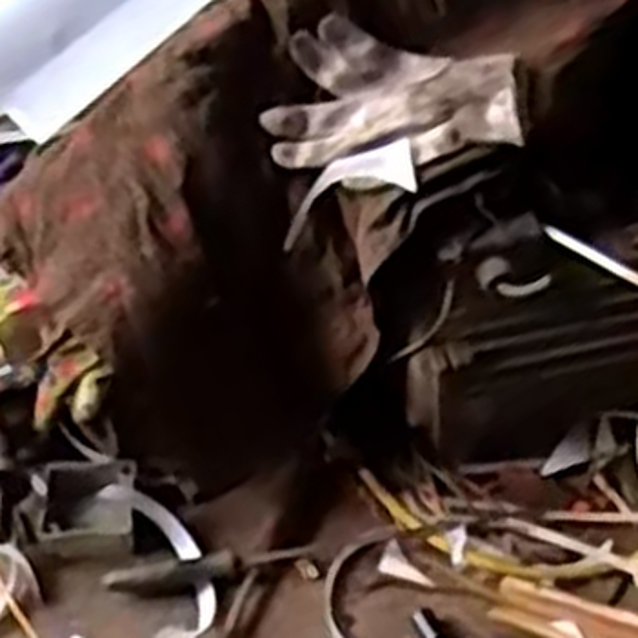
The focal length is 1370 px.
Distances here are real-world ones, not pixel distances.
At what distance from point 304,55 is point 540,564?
0.423m

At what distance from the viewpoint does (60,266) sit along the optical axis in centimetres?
99.5

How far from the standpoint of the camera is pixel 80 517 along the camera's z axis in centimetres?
107.9

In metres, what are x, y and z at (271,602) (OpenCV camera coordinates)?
(-0.035, 0.212, 1.039)

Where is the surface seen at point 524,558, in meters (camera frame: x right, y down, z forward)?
(0.155, 0.180, 1.038)

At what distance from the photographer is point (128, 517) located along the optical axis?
3.508ft

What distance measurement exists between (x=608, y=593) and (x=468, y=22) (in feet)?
1.447

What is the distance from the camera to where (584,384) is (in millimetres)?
1062

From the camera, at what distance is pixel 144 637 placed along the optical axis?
3.381 feet

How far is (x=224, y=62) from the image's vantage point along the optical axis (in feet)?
3.361

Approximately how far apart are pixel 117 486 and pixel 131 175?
243mm

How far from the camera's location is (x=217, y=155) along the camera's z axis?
3.256ft

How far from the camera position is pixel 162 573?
3.430ft

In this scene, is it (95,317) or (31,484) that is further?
(31,484)

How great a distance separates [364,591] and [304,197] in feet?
0.985

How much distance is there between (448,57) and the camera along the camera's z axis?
104.2 cm

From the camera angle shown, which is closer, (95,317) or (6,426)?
(95,317)

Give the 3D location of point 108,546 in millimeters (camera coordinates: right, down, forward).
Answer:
(-162, 174, 1068)

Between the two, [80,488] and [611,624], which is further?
[80,488]

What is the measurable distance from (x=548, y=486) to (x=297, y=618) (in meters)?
0.221

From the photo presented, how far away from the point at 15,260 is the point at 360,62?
11.76 inches
